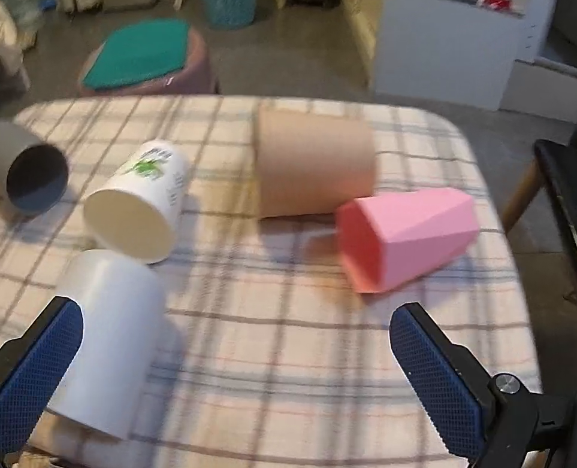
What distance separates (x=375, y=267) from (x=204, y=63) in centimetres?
54.0

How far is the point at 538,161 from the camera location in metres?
0.483

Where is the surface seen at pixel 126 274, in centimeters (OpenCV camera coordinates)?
(-8.9, 2.4, 19.1)

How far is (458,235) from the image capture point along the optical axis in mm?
240

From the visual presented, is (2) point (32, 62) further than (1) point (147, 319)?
Yes

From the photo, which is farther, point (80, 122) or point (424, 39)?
point (424, 39)

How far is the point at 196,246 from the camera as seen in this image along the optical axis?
0.917 ft

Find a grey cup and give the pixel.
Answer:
(22,170)

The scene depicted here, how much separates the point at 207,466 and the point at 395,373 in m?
0.129

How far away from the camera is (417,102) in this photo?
4.541 feet

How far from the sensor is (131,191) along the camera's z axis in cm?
22.0

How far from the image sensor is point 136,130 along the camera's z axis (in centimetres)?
37.0

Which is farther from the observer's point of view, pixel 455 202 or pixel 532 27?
pixel 532 27

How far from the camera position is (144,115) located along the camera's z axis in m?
0.388

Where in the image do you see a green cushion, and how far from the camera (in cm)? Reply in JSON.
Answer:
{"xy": [142, 57], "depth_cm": 58.6}

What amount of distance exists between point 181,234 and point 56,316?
0.660ft

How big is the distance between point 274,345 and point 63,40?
2462 mm

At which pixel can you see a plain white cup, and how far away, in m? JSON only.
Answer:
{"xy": [109, 332], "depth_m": 0.171}

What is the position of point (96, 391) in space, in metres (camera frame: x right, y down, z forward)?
(-0.091, 0.081, 0.153)

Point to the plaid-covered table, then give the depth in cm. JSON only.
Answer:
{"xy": [298, 350], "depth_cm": 23.2}

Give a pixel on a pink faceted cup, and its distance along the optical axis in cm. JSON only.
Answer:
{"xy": [409, 236], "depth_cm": 22.1}

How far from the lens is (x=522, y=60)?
1192 millimetres

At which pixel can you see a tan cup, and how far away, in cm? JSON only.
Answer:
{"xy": [313, 170], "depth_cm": 24.8}
